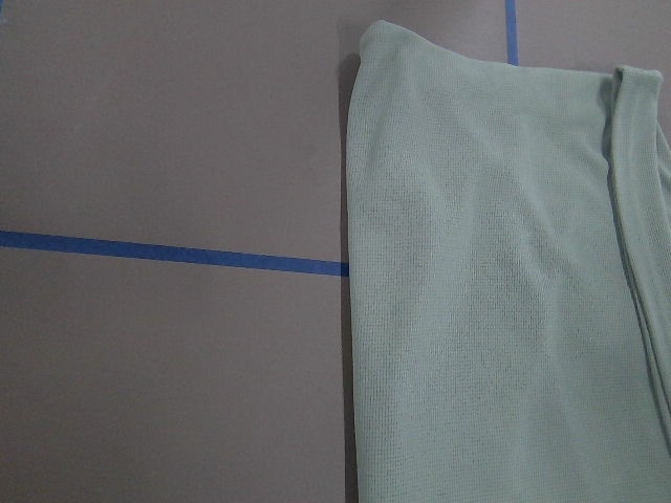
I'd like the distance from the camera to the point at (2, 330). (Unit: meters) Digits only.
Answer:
0.287
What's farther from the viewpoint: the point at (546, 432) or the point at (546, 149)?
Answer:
point at (546, 149)
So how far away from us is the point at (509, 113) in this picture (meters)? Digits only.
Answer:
0.402
